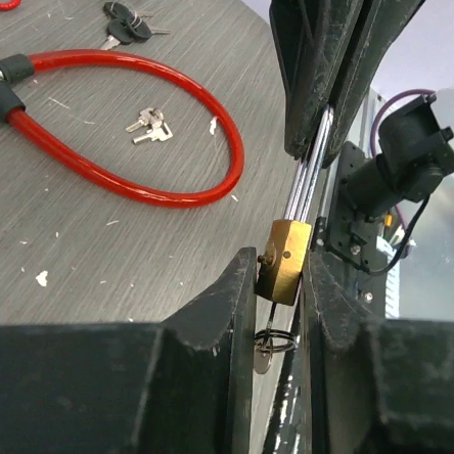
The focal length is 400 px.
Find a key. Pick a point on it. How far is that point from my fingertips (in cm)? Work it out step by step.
Where the fingertips would meet: pixel (275, 258), depth ≈ 14.9 cm
Key: pixel (119, 34), depth ≈ 40.2 cm
Ahead = object depth - fingertip depth = 40.2 - 14.9 = 25.3 cm
Right of the fingertips ≈ -16.2 cm
Down from the fingertips ≈ -19.7 cm
Total distance = √(ahead² + right² + down²) = √(25.3² + (-16.2)² + (-19.7)²) = 35.9 cm
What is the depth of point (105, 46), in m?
0.388
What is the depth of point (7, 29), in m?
0.333
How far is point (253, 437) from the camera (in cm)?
29.0
